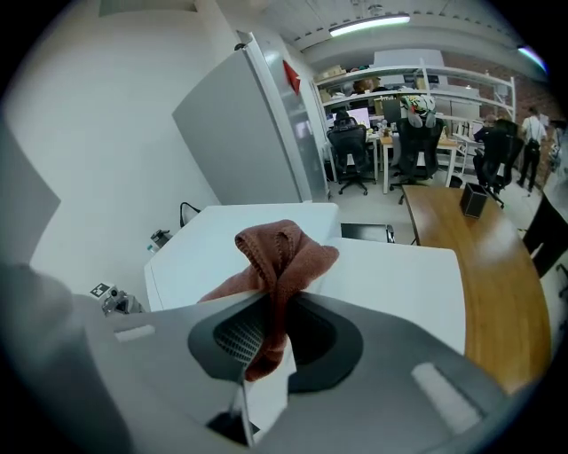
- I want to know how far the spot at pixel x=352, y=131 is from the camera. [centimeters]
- 144.5 centimeters
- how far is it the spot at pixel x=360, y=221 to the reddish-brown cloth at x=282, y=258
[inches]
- 70.2 inches
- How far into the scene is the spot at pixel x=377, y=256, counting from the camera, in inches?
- 14.4 inches
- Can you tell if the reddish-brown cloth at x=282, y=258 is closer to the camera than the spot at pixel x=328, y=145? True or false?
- true
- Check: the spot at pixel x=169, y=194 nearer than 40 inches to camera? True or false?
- true
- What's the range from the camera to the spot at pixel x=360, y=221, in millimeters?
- 1581 millimeters
